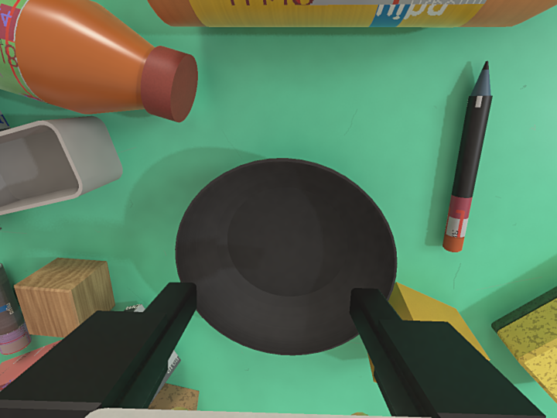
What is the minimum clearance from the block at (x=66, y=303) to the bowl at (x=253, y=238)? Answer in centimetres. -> 6
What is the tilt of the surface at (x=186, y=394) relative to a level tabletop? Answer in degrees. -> 90
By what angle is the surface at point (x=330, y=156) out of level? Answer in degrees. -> 0
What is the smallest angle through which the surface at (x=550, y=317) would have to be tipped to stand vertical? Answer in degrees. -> 0
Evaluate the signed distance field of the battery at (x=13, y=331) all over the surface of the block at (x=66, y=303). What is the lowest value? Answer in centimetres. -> 4
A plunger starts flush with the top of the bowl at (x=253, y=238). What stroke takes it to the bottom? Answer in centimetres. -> 3
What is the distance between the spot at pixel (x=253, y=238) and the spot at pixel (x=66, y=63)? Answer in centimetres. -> 12
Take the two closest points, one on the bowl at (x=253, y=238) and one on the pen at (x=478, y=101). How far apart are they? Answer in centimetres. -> 4
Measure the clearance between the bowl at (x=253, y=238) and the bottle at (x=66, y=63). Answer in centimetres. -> 3
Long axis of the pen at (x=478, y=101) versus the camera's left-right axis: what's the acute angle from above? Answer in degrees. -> 89
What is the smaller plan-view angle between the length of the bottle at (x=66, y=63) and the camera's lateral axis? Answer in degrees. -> 16
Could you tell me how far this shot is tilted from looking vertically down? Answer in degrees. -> 21
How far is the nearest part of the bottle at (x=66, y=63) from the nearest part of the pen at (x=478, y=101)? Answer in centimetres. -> 13
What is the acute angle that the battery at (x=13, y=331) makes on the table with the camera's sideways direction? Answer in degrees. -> 88
